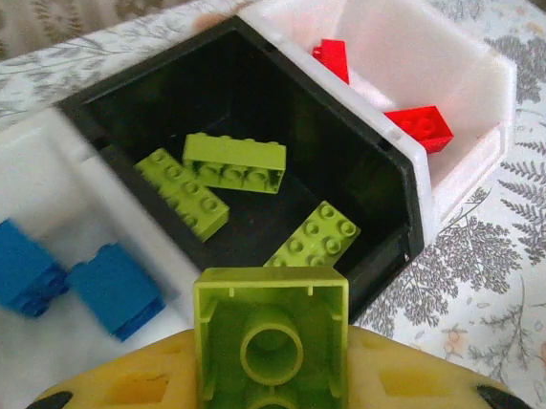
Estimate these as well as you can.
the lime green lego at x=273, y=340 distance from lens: 8 cm.
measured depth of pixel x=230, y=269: 9 cm.
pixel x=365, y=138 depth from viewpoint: 20 cm.
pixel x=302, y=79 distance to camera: 21 cm.
